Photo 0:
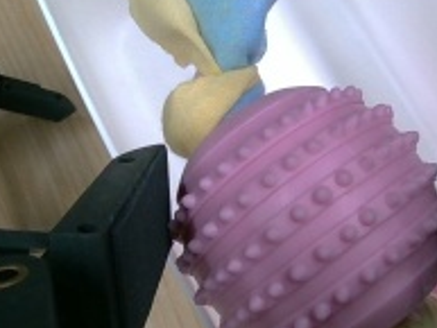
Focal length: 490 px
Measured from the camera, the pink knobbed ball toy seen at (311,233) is 8 centimetres away.
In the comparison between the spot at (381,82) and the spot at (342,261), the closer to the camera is the spot at (342,261).
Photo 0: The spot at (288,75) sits 30 centimetres from the camera.
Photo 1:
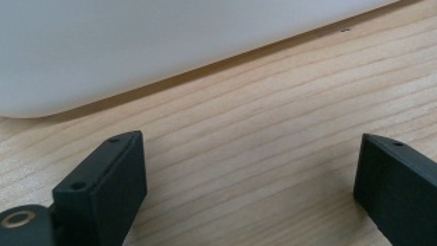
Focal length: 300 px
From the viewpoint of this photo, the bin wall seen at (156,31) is 10 centimetres away.
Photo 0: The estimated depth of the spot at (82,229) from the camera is 7 centimetres.
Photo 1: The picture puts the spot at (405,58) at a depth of 14 centimetres.
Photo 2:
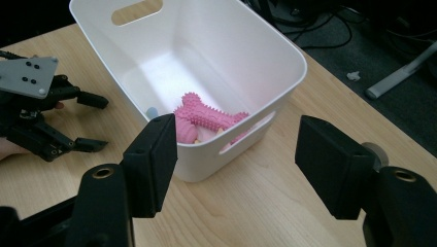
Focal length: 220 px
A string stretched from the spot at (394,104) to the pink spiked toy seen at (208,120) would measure 139 centimetres.
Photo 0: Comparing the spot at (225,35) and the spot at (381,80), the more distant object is the spot at (381,80).
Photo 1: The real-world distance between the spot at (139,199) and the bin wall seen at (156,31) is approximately 5 centimetres.
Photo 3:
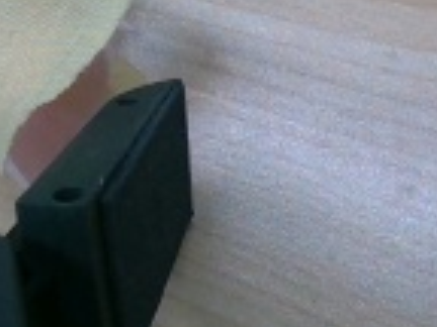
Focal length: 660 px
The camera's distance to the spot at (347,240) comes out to 10 centimetres.
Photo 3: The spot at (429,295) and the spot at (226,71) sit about 5 centimetres from each other.
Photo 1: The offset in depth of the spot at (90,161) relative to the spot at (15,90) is -2 centimetres.
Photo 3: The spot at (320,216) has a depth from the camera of 10 centimetres.
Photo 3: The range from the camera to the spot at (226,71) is 12 centimetres.
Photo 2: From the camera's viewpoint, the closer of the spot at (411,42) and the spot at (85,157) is the spot at (85,157).
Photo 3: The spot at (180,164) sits 9 centimetres from the camera.
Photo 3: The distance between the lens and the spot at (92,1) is 9 centimetres.
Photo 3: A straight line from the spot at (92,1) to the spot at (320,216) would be 5 centimetres long.
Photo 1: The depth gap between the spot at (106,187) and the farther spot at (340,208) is 3 centimetres.
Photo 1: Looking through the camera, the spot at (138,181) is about 9 centimetres away.
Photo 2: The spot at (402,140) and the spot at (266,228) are 28 centimetres apart.
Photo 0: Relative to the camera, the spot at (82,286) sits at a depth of 7 centimetres.
